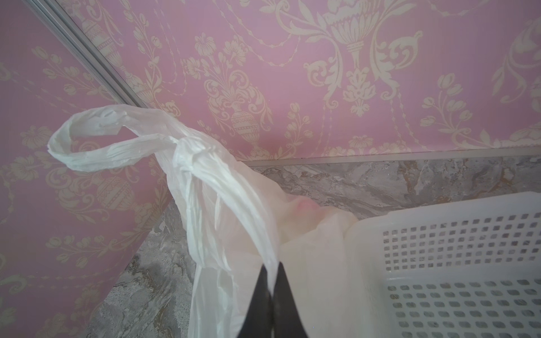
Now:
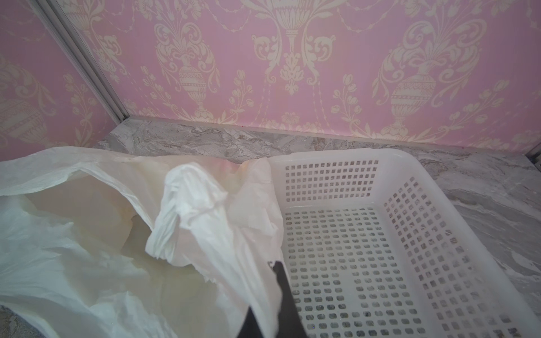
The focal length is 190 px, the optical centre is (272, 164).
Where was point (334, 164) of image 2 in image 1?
[464, 223]
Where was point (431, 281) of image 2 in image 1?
out of view
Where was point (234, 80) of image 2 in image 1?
[288, 115]
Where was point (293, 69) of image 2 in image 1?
[360, 87]
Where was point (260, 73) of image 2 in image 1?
[317, 101]
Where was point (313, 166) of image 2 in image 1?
[427, 227]
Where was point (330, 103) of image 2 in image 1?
[419, 115]
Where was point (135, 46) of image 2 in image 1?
[190, 105]
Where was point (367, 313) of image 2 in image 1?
out of view
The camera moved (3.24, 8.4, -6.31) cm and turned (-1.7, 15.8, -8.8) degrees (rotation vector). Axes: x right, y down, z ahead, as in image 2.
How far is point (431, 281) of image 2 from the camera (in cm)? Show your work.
Same point in image 1: out of view, so can't triangulate
Depth ≈ 25.8 cm
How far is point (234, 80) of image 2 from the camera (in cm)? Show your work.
Same point in image 1: (288, 115)
Lens distortion: small, but non-square pixels can throw off triangulation
Depth ≈ 50.4 cm
